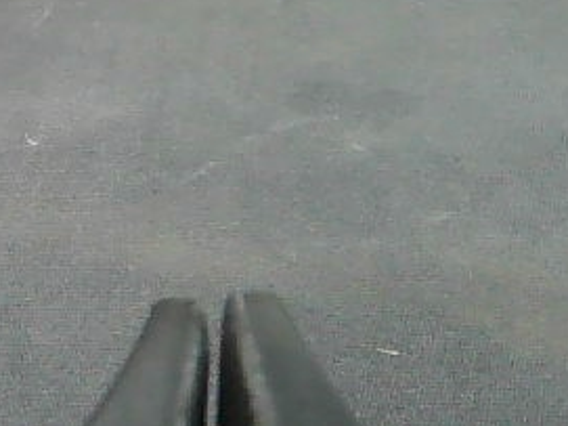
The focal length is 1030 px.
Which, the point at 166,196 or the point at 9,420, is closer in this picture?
the point at 9,420

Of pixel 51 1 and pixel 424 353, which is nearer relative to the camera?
pixel 424 353

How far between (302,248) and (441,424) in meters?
0.106

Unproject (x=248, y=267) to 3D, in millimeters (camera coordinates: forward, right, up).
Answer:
(418, -14, -22)

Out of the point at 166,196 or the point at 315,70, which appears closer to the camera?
the point at 166,196

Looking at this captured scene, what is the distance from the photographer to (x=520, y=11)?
26.43 inches

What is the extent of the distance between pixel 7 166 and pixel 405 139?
193 millimetres

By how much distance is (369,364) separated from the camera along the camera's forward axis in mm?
372

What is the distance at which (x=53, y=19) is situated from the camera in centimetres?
63.4

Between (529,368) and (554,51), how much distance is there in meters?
0.293

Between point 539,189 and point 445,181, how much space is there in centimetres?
4.2

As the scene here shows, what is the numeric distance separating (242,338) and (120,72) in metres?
0.479

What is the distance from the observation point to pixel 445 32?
63.8 centimetres

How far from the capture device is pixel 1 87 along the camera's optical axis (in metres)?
0.551

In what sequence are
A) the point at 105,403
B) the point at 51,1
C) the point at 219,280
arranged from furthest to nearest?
the point at 51,1 → the point at 219,280 → the point at 105,403

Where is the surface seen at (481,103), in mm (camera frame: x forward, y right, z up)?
(554, 104, 58)

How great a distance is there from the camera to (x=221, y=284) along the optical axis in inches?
16.02

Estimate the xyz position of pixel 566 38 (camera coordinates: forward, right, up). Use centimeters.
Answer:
(63.4, 17.1, 10.6)

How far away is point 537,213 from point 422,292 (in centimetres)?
8.3

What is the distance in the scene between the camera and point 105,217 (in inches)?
17.52

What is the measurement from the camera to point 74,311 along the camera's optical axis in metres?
0.389

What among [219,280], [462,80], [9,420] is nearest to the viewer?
[9,420]

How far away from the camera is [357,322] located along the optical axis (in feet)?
1.285
